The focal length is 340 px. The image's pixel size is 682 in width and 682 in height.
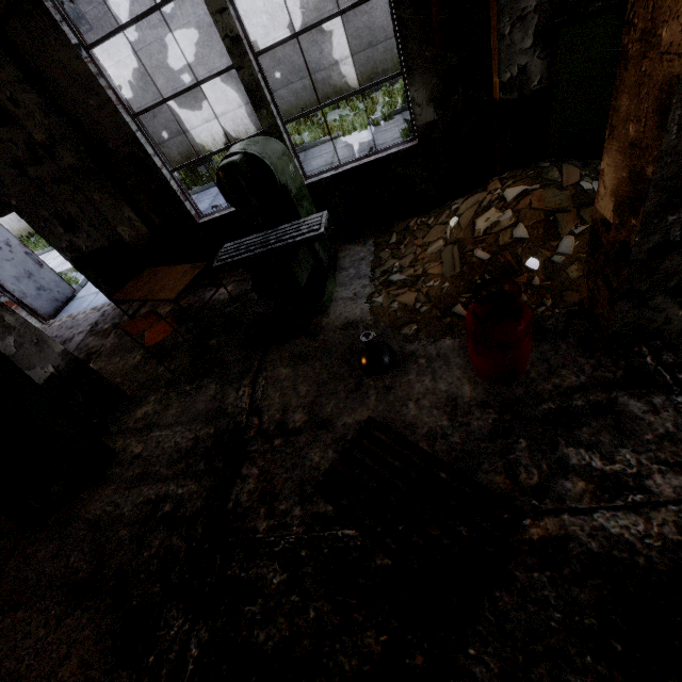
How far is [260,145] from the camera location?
3807 millimetres

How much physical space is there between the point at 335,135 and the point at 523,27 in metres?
7.45

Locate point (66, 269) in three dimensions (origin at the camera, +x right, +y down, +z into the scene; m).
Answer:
(-8.42, -2.21, 10.47)

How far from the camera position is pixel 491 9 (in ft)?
12.2

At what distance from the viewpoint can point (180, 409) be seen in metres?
4.26

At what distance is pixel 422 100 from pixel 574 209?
2.38 metres

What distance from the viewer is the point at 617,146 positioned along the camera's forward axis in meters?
2.12

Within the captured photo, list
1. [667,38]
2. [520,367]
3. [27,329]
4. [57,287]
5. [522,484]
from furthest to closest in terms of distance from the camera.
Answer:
[57,287] → [27,329] → [520,367] → [522,484] → [667,38]

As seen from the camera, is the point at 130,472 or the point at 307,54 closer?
the point at 130,472

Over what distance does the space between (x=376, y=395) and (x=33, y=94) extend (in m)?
5.69

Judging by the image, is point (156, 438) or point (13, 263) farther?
point (13, 263)

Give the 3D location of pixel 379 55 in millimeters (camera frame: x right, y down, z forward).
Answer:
(1344, -9848, 11781)

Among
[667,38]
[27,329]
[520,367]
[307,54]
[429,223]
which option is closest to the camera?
[667,38]

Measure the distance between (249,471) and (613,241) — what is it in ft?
11.6

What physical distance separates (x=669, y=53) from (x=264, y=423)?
383 cm

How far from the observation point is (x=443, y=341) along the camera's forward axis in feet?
11.6

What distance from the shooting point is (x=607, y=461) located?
2.34 metres

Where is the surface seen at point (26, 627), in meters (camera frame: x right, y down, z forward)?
(-2.79, 2.53, 3.02)

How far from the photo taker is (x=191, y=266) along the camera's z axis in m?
5.12

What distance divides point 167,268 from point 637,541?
612cm

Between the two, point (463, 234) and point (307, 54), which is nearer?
point (463, 234)

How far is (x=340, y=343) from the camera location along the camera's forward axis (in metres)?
4.06

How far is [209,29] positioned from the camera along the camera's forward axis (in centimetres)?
1148
